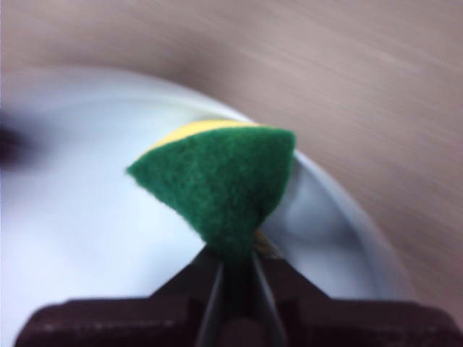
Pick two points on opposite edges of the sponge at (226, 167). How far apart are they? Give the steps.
Actual span ≈ 4.3 cm
Edge pixels: (183, 217), (263, 126)
Span in the image = sqrt((263 - 183)^2 + (217 - 126)^2) = 121 px
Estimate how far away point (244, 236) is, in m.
0.105
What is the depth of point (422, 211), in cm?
25.4
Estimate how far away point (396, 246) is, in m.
0.245
